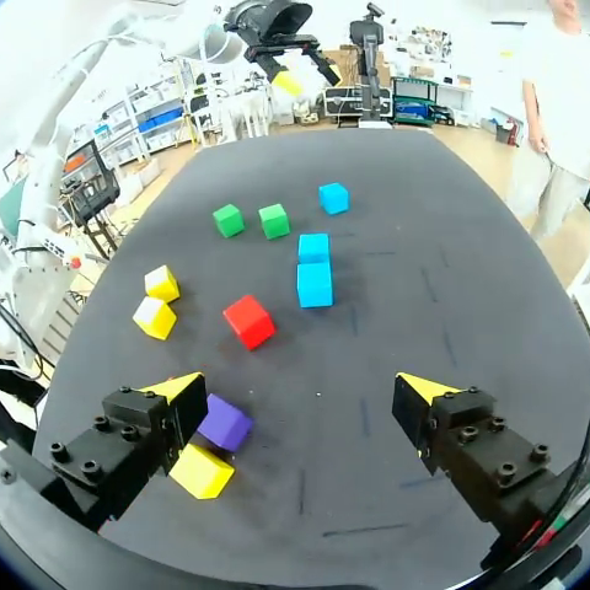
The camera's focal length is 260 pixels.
**Question:** Do you know how wide the blue cube at (316, 291) is?
Options: 29 mm | 17 mm
**Answer:** 29 mm

**Question:** What's the camera depth reading for the green cube at (274, 221)?
Options: 509 mm | 843 mm | 307 mm
**Answer:** 307 mm

**Question:** How far from the camera would you say the yellow cube at (155, 316) is?
Options: 221 mm | 80 mm | 157 mm | 112 mm
**Answer:** 221 mm

